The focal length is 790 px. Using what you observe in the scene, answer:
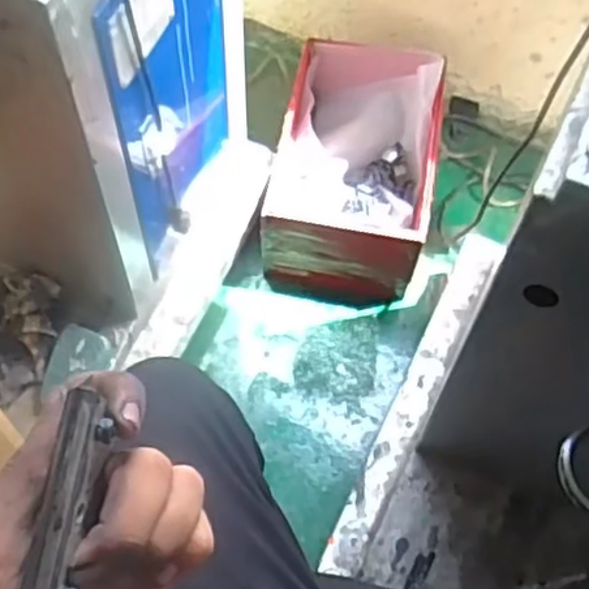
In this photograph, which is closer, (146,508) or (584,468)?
(146,508)

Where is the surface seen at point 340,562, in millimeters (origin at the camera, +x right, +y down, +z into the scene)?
(59, 343, 979)

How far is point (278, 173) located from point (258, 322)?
23.3 cm

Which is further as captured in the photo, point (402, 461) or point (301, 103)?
point (301, 103)

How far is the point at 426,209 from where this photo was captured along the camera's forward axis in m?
1.197

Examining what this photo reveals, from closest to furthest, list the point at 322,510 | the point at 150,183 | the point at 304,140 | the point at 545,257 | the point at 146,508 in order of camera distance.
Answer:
the point at 146,508, the point at 545,257, the point at 150,183, the point at 322,510, the point at 304,140

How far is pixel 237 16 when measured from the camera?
103.5cm

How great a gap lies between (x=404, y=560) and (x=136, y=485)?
774 millimetres

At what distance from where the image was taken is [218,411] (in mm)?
630

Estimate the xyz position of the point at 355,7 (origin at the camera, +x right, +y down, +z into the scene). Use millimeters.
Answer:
(99, -476, 1393)

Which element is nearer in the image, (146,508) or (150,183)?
(146,508)

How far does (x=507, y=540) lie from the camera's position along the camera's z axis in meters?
0.972

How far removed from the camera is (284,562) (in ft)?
1.780

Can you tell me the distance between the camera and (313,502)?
3.685 feet

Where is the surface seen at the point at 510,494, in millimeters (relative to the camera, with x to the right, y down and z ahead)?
(272, 253, 984)

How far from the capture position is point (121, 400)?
27.3 centimetres

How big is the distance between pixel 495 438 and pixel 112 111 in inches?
23.36

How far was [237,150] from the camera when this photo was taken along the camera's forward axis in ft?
4.092

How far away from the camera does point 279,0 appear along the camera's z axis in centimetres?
145.1

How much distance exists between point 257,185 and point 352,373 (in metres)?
0.325

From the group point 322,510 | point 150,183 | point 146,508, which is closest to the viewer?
point 146,508

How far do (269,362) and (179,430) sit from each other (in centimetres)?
64.1

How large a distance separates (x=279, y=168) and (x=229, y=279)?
187 millimetres
